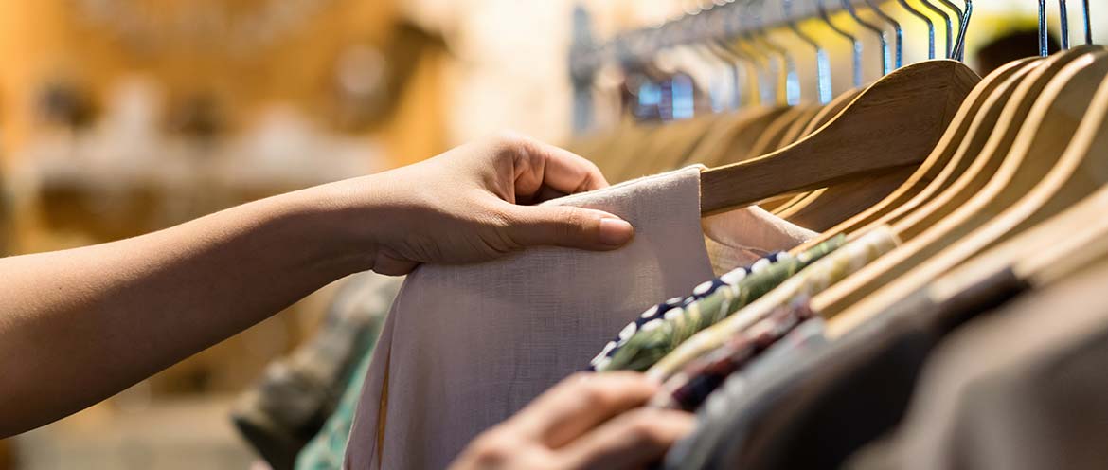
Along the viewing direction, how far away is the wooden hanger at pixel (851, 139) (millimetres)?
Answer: The wooden hanger at pixel (851, 139) sits about 920 millimeters away.
